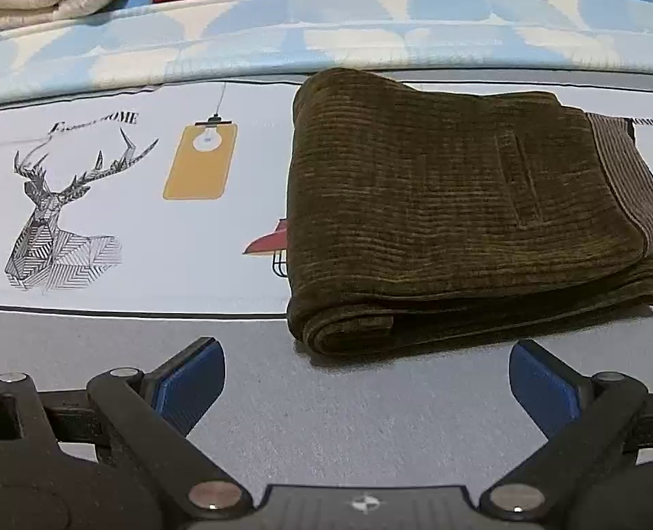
Question: How much larger is the depth of pixel <402, 111> than that of pixel <547, 280>? Reply in plain English.
Answer: Taking pixel <547, 280> as the reference, pixel <402, 111> is farther away by 10.7cm.

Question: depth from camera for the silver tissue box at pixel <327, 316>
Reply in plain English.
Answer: I'd need a view that shows the silver tissue box, and this one doesn't.

Question: I need to know which is nearer the camera, pixel <623, 33> or the deer-print bed sheet at pixel <39, 188>. Reply in plain English.
Answer: From the camera's viewpoint, the closer of pixel <623, 33> and the deer-print bed sheet at pixel <39, 188> is the deer-print bed sheet at pixel <39, 188>.

Question: What's the straight distance from pixel <57, 23> over to pixel <138, 162>? Reply in plain English.
Answer: From pixel <57, 23> to pixel <138, 162> it is 49.3cm.

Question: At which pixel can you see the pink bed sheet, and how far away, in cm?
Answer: This photo doesn't show any pink bed sheet.

